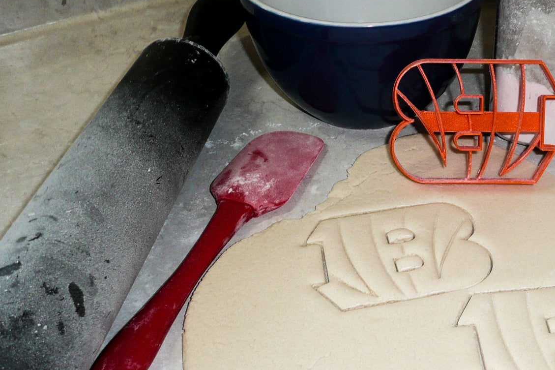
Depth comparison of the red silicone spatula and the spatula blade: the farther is the spatula blade.
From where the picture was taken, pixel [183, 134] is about 51 cm away.
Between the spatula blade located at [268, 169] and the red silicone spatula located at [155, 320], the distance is 12 cm.
